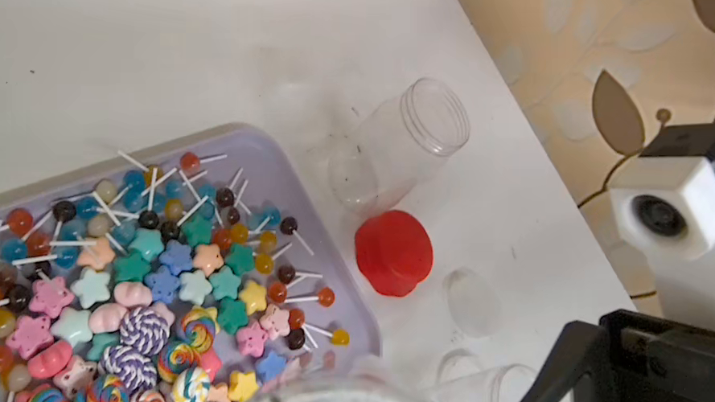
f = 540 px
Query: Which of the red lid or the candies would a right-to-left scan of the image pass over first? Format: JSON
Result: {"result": "the red lid"}
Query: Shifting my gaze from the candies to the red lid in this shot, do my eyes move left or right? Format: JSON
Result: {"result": "right"}
